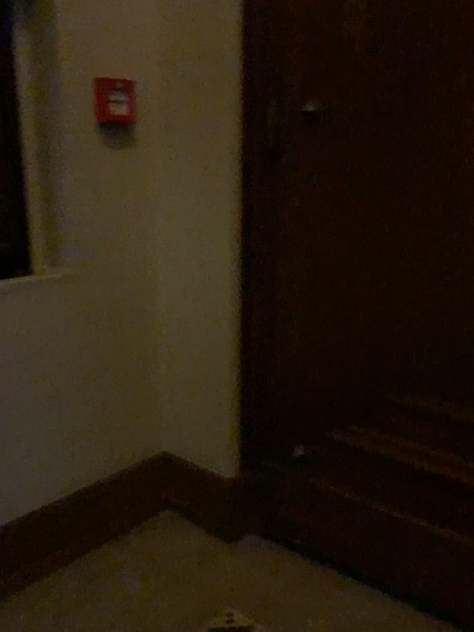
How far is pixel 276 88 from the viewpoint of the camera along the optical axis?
1982 mm

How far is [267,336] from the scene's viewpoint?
2.19 m

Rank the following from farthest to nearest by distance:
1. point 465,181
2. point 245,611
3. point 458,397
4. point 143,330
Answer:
1. point 143,330
2. point 245,611
3. point 458,397
4. point 465,181

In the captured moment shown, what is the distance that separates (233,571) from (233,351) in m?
0.71

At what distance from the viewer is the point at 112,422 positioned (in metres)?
2.28

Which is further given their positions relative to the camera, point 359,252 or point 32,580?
point 32,580

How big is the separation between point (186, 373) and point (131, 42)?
1.13m

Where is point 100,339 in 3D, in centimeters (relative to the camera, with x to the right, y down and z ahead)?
(-46, 8, 217)

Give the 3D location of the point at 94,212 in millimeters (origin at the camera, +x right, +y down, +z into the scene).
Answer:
(-455, -330, 2064)

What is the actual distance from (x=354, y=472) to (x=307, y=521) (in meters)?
0.29

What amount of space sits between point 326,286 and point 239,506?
2.82 feet

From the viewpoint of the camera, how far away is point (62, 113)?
1.99 m

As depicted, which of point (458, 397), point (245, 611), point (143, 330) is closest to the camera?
point (458, 397)

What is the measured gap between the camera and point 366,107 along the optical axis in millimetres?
1810

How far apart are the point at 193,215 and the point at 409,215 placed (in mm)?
749

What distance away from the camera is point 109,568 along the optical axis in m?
2.14

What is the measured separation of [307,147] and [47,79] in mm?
817

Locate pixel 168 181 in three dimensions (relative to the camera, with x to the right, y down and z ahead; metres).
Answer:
(-0.24, -0.46, 2.25)

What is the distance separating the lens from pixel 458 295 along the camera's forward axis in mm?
1758

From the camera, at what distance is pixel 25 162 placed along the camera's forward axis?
1.88 m

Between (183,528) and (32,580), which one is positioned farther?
(183,528)

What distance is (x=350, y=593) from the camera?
6.71ft

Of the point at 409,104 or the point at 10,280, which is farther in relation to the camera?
the point at 10,280
